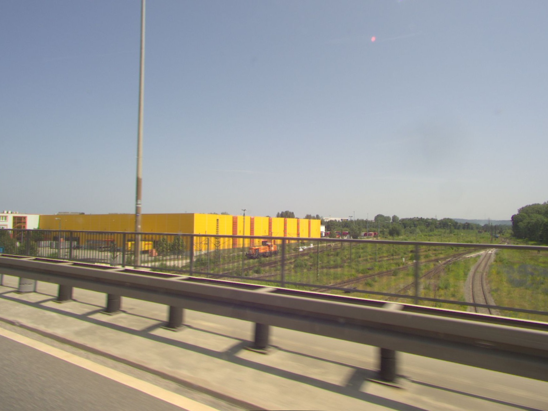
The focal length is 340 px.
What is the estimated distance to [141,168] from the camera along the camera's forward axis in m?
9.45

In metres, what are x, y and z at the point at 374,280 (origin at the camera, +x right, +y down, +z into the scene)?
(18.64, 13.39, 61.76)

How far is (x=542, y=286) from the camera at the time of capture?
2129 inches

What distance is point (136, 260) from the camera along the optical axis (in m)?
9.23

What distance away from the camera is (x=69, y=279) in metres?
5.02

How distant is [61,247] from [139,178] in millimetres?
3785

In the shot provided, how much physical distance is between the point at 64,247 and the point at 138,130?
451 cm

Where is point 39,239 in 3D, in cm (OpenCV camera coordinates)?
(-767, 109, 1125)

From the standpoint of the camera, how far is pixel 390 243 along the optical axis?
5.40 metres

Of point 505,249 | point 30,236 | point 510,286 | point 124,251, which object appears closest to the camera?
point 505,249

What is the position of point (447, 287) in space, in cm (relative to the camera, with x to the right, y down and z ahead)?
(2831, 1289, 5377)

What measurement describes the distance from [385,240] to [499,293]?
57.9 meters

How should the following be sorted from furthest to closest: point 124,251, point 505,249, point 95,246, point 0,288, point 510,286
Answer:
1. point 510,286
2. point 95,246
3. point 124,251
4. point 0,288
5. point 505,249

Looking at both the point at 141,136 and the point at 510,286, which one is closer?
the point at 141,136

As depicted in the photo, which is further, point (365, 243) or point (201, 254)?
point (201, 254)

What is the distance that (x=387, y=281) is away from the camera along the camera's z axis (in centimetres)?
6260

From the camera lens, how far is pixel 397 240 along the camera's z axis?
204 inches

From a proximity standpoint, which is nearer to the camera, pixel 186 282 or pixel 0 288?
pixel 0 288

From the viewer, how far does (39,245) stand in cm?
1125

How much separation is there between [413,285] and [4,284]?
6187cm

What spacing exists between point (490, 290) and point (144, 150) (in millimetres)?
59613

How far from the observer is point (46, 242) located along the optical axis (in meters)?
11.1

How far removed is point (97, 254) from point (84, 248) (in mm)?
683
